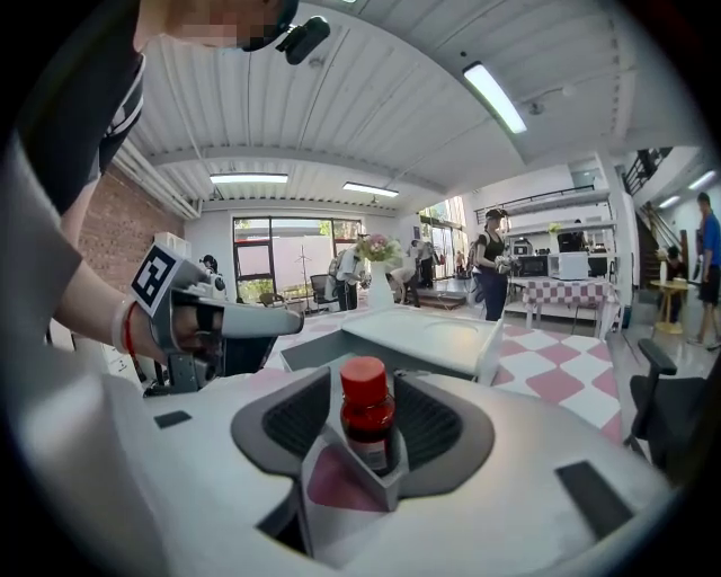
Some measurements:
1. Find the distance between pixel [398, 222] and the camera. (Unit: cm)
Around 508.0cm.
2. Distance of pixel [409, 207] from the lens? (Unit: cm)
About 461.1cm from the camera.
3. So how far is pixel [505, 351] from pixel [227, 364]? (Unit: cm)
Roughly 44.7cm in a straight line.
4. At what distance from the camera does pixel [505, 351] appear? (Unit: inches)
Pixel [505, 351] sits about 10.2in away.
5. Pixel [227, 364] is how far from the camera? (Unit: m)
0.150m or so.
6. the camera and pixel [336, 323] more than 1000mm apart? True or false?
false
